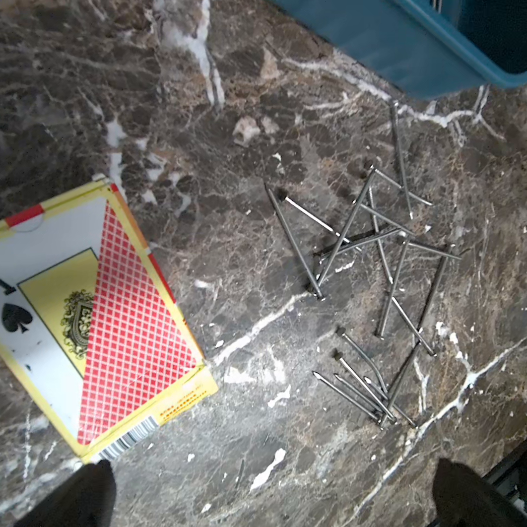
The estimated length of the playing-card box @ column 57, row 284 is 101 millimetres.
Weighing the playing-card box @ column 57, row 284 against the nail @ column 272, row 197 for camera distance, the nearer is the playing-card box.
